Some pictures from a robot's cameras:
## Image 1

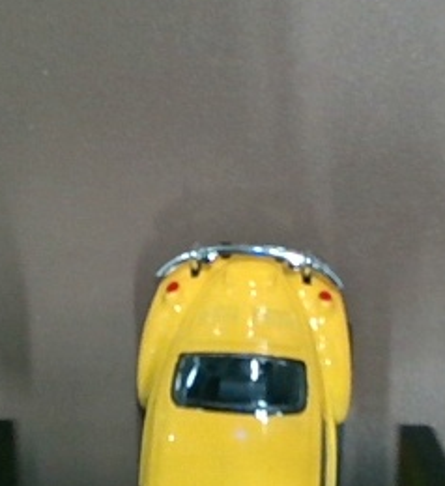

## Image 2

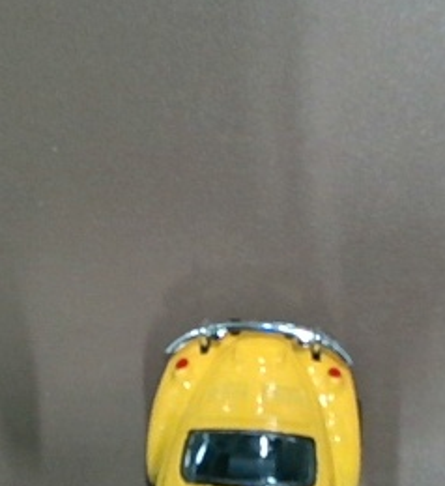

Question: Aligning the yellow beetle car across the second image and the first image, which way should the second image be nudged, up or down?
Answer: Up.

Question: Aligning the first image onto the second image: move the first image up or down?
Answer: Down.

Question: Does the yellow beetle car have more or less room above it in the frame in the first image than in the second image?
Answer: Less.

